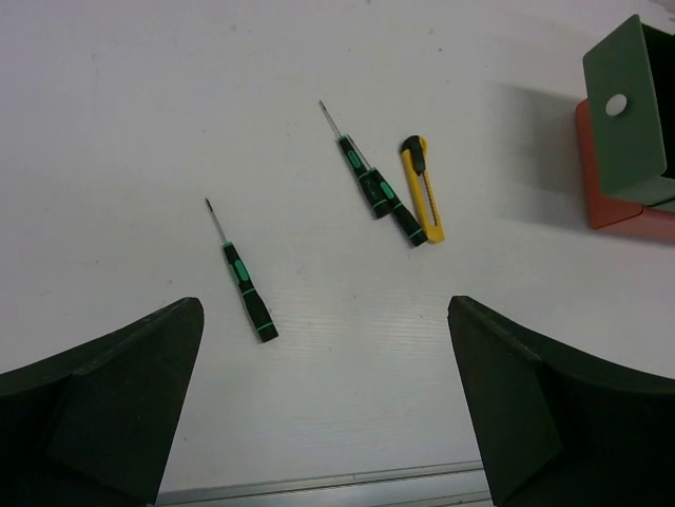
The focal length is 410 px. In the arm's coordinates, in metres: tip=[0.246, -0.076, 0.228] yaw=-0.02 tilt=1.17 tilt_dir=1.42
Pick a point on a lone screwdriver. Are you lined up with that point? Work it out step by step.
Lone screwdriver: pixel (243, 281)
Spot straight below the gripper: (256, 343)
Error right in the image ≈ -0.015 m
Error up in the image ≈ 0.054 m
Image right, in the arm's axes = (cos(yaw), sin(yaw)) = (cos(-0.02), sin(-0.02)) = (1.000, -0.020)
Image up, in the arm's axes = (-sin(yaw), cos(yaw)) = (0.020, 1.000)
Move = error right × image right + error up × image up = -0.015 × (1.000, -0.020) + 0.054 × (0.020, 1.000) = (-0.014, 0.054) m
New position = tip + move = (0.246, -0.076) + (-0.014, 0.054) = (0.232, -0.022) m
Length of the move = √((-0.014)² + 0.054²) = 0.056 m
Lined up (within 0.02 m)? 0.056 ≥ 0.02, so no
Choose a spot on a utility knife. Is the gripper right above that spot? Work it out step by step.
Utility knife: pixel (423, 190)
Spot straight below the gripper: (256, 343)
Error right in the image ≈ 0.175 m
Error up in the image ≈ 0.170 m
Image right, in the arm's axes = (cos(yaw), sin(yaw)) = (cos(-0.02), sin(-0.02)) = (1.000, -0.020)
Image up, in the arm's axes = (-sin(yaw), cos(yaw)) = (0.020, 1.000)
Move = error right × image right + error up × image up = 0.175 × (1.000, -0.020) + 0.170 × (0.020, 1.000) = (0.178, 0.167) m
New position = tip + move = (0.246, -0.076) + (0.178, 0.167) = (0.424, 0.091) m
Length of the move = √(0.178² + 0.167²) = 0.244 m
Lined up (within 0.02 m)? 0.244 ≥ 0.02, so no
